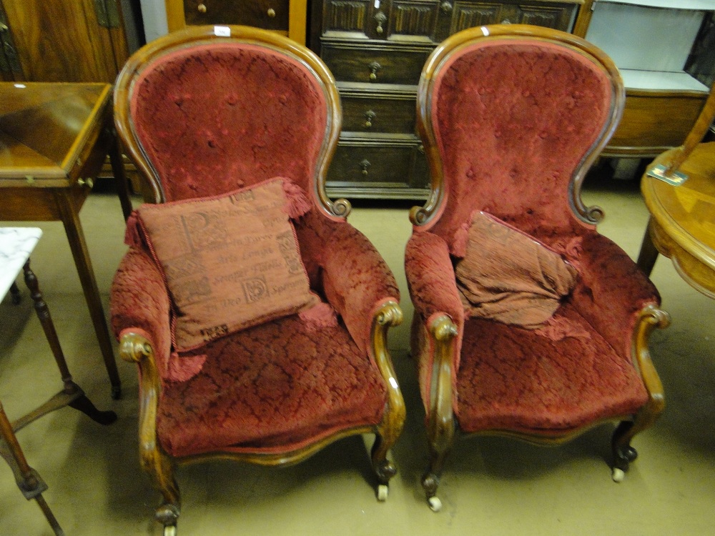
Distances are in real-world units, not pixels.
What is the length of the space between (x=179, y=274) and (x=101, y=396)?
2.22 feet

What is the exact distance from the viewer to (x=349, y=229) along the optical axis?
1.57 m

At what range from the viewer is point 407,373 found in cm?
190

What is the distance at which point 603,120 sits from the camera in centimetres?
159

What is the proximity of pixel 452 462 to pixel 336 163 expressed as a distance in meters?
1.53

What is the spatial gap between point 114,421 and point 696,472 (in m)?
1.83

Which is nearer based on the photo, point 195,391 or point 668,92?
point 195,391

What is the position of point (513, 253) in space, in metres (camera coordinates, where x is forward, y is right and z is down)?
(1.59, 0.46, -0.04)

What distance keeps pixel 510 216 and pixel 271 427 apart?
96 cm

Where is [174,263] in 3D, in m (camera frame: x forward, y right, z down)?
(1.37, -0.47, -0.01)

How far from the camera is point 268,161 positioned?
1544mm

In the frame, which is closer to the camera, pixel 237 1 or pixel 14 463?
pixel 14 463

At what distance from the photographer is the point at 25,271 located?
1.33 m

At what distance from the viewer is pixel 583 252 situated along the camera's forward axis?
64.2 inches

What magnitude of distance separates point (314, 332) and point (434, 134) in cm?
66

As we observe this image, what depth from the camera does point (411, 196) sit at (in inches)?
107

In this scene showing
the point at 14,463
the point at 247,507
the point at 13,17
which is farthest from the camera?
the point at 13,17

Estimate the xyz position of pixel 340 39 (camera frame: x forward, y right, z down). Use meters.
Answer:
(2.27, -0.07, -0.97)

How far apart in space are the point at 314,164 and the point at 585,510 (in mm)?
1267

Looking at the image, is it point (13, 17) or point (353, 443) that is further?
point (13, 17)

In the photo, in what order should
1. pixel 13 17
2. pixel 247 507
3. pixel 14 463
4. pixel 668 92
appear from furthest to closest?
1. pixel 668 92
2. pixel 13 17
3. pixel 247 507
4. pixel 14 463

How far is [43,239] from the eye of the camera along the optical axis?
243cm

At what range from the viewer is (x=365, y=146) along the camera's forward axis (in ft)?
8.41
